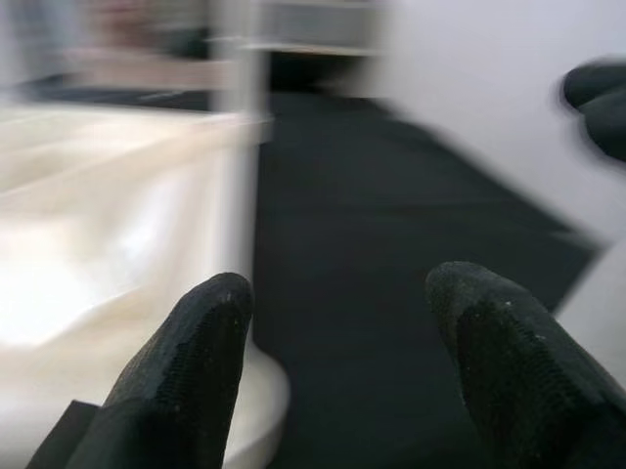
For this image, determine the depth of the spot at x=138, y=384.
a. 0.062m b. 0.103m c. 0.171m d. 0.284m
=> a
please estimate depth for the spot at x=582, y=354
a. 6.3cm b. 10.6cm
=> a
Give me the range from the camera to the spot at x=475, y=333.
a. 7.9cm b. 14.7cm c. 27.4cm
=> a
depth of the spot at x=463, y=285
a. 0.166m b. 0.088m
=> b
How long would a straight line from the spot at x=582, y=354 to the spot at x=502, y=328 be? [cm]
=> 1.2cm
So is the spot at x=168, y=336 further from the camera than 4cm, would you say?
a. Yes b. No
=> a
